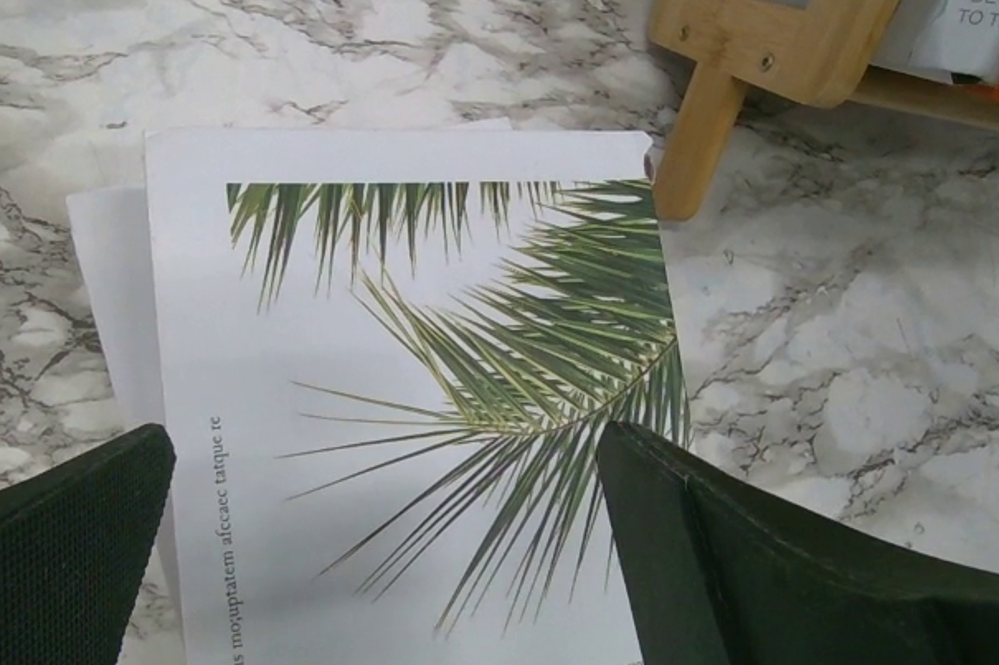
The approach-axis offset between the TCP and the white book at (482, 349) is 0.067 m.
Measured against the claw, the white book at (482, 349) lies right.
